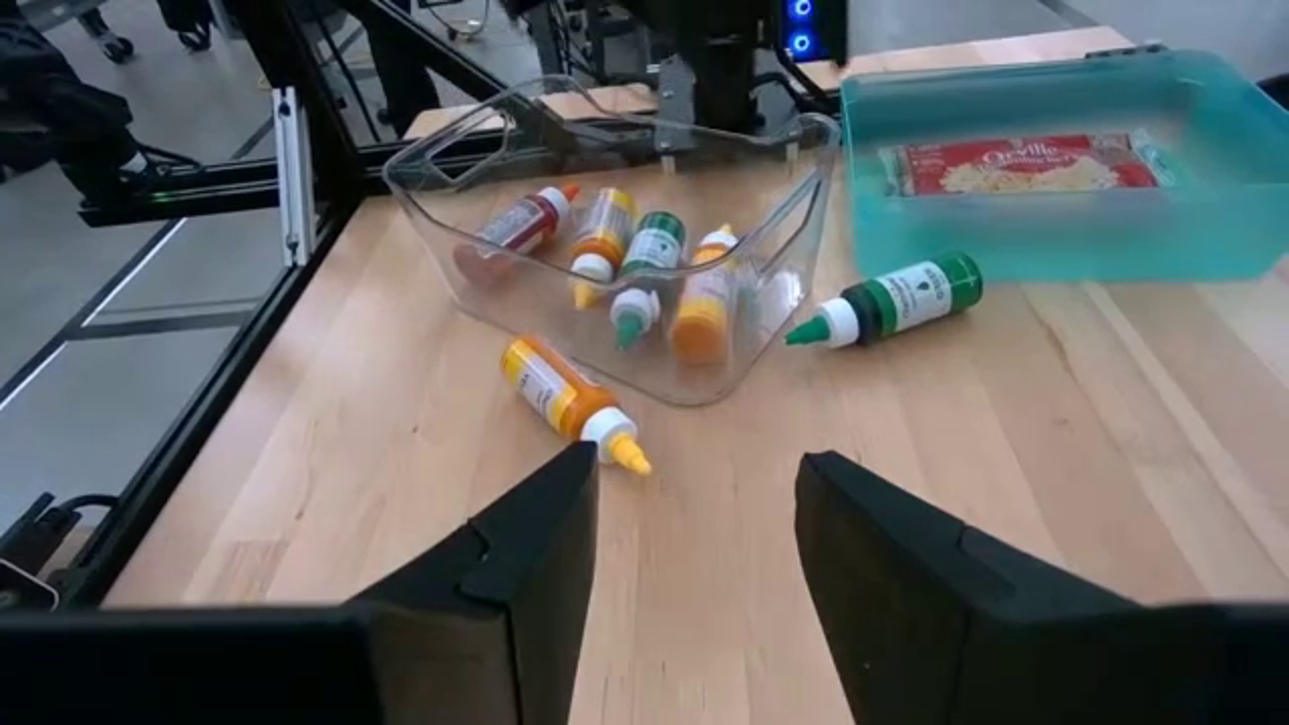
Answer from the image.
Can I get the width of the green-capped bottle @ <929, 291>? 3 centimeters
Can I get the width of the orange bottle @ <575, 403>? 3 centimeters
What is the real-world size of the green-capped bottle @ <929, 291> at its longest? 12 centimeters
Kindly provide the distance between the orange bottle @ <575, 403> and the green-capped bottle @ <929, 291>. 21 centimeters
